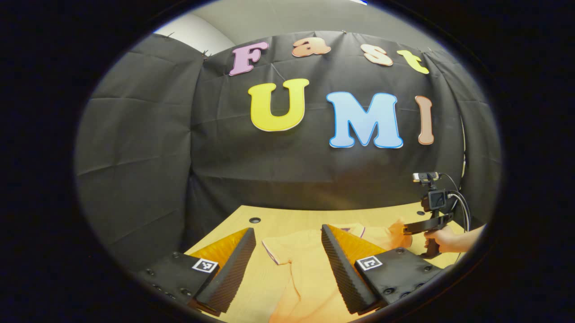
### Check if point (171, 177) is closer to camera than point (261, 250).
No

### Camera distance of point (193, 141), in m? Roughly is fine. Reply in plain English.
I'd estimate 0.95 m.

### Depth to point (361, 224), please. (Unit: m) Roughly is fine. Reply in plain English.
Depth: 0.55 m.

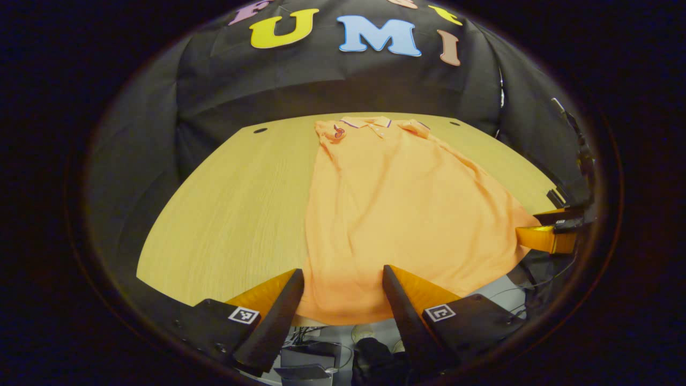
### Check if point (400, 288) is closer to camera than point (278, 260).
Yes

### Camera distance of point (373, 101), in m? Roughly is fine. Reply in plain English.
I'd estimate 0.70 m.

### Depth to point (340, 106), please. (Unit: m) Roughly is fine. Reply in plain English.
Depth: 0.72 m.

